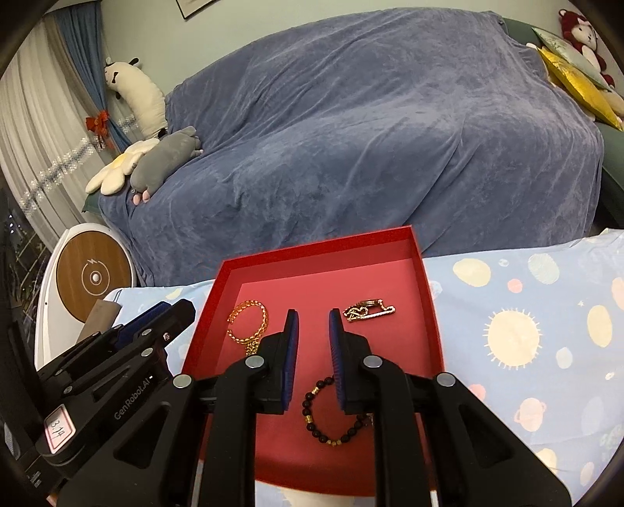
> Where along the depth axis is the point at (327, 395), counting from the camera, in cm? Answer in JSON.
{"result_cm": 19.1}
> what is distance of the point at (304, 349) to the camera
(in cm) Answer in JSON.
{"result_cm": 23.4}
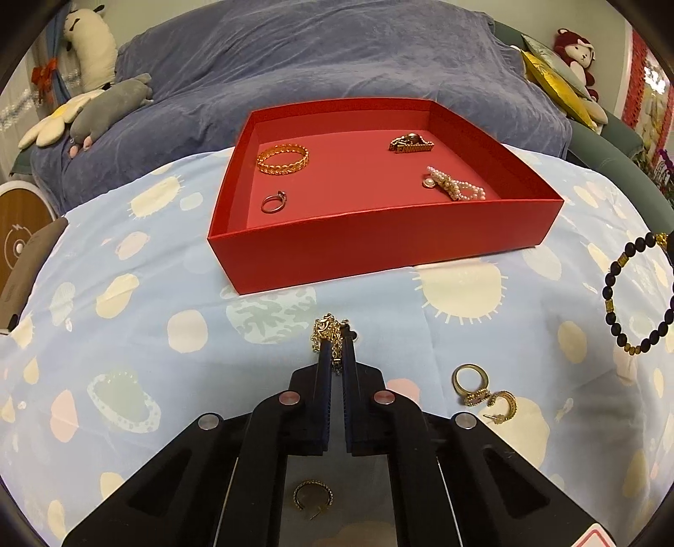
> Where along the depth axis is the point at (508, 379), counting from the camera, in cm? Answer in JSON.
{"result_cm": 11.7}
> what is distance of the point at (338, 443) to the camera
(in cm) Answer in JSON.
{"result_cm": 10.4}
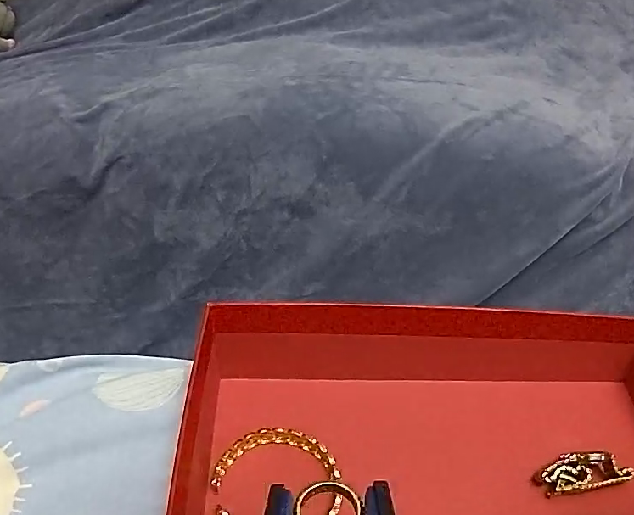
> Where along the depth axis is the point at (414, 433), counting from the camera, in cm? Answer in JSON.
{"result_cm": 23.6}
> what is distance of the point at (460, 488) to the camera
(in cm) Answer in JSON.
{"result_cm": 21.2}
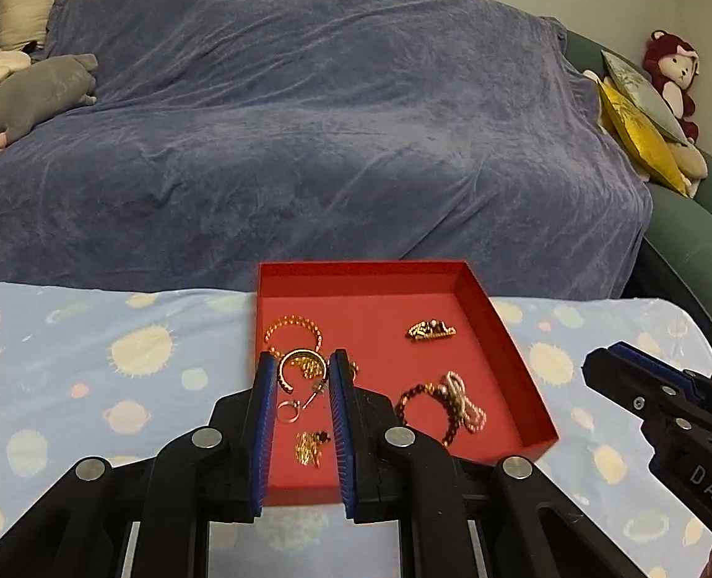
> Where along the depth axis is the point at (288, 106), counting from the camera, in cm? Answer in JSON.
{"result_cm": 94.7}
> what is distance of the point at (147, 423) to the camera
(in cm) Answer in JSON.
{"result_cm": 27.7}
